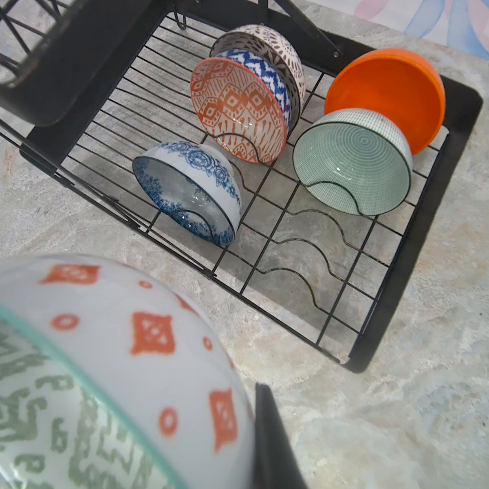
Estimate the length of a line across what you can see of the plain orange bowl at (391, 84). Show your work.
True size ≈ 10.1 cm
Edges: (342, 70), (443, 117)
Size in pixels = √((443 - 342)² + (117 - 70)²) = 111 px
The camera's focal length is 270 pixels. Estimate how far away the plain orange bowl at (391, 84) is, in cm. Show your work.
Distance from the camera = focal length · true size / size in pixels = 270 · 10.1 / 111 = 24.6 cm
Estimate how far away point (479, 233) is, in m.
0.30
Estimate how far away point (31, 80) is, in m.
0.09
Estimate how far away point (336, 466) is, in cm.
26.8
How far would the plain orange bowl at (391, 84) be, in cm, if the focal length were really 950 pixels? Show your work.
Distance from the camera = focal length · true size / size in pixels = 950 · 10.1 / 111 = 86.4 cm
